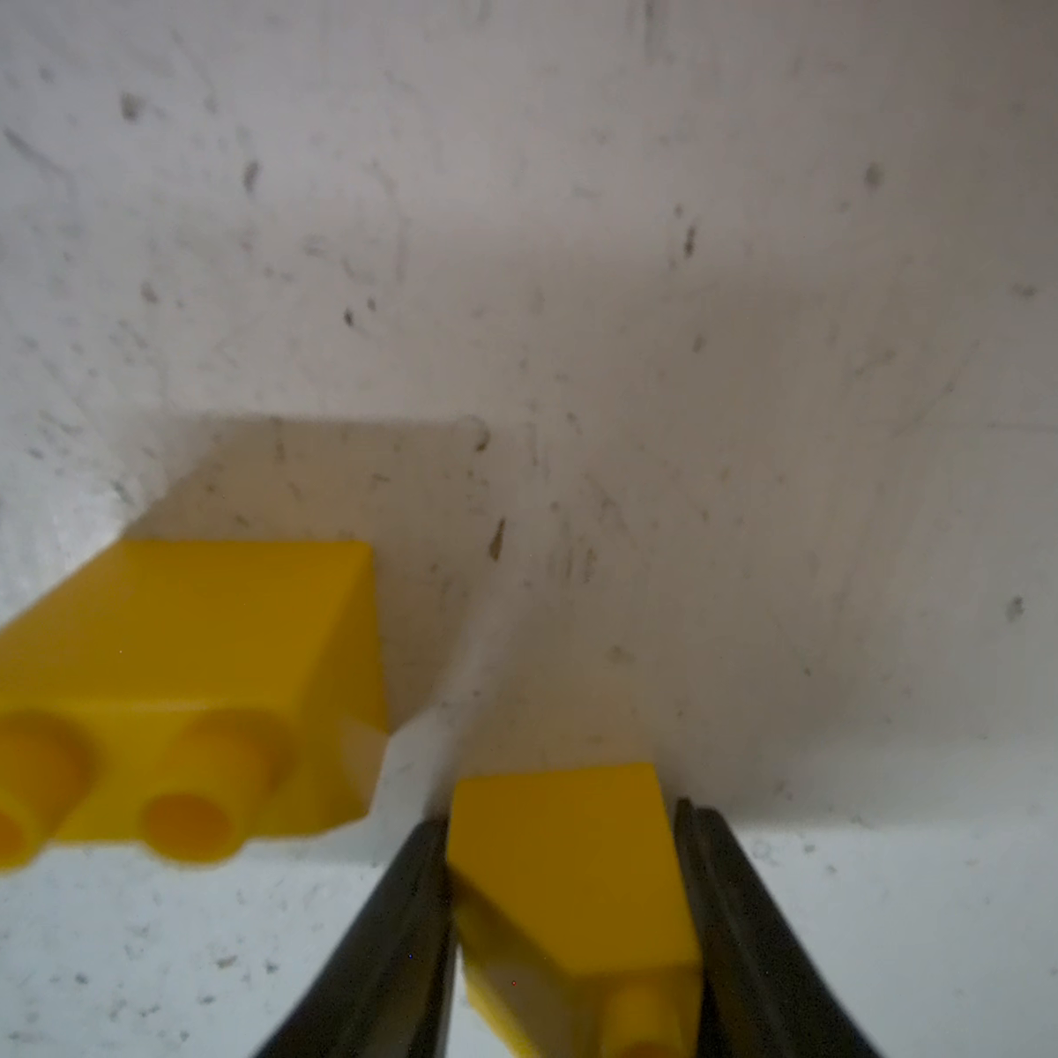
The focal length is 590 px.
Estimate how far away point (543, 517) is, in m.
0.080
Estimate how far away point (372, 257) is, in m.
0.066
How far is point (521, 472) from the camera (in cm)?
7.8
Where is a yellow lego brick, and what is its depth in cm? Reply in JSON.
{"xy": [584, 967], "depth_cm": 7.0}
